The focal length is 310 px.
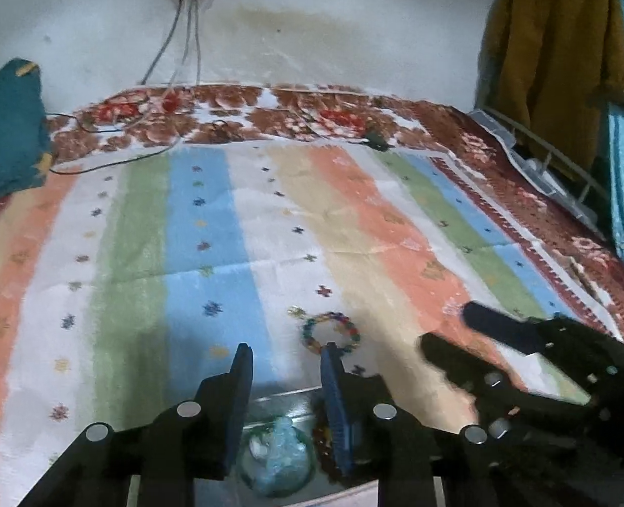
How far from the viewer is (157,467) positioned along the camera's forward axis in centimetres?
5.2

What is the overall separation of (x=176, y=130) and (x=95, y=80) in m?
0.405

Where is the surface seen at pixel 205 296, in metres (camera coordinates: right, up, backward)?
(-0.130, -0.051, -0.359)

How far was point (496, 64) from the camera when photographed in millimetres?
936

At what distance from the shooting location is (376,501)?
206 millimetres

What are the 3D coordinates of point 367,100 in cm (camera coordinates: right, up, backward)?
(21.0, 55.7, -100.8)

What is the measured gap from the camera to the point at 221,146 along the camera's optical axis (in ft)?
2.242

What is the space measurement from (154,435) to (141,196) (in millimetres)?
526

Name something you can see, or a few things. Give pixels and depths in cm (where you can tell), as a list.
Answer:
- red floral blanket (281, 115): 83.7 cm
- striped cloth (201, 248): 41.8 cm
- multicoloured bead bracelet (330, 331)
- small square box (281, 504)

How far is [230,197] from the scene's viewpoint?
523 millimetres

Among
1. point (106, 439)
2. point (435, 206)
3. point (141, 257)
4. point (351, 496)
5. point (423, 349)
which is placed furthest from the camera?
point (435, 206)

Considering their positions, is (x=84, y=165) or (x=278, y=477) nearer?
(x=278, y=477)

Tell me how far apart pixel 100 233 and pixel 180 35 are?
0.712 m

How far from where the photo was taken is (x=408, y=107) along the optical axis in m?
1.027

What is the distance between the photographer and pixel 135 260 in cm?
37.9

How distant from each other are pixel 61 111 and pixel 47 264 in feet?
2.450

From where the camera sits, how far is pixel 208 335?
32.0 centimetres

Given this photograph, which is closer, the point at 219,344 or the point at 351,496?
the point at 351,496
